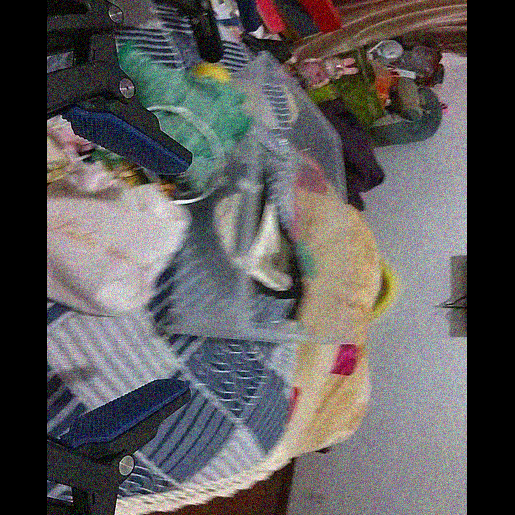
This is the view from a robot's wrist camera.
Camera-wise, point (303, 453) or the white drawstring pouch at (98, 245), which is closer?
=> the white drawstring pouch at (98, 245)
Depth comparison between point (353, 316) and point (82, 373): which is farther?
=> point (353, 316)
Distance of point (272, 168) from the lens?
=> 29.5 centimeters
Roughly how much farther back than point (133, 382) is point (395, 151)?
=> 144.8 centimeters
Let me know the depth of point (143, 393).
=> 9.1 centimeters
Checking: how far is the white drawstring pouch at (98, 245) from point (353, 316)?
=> 69.7 centimeters
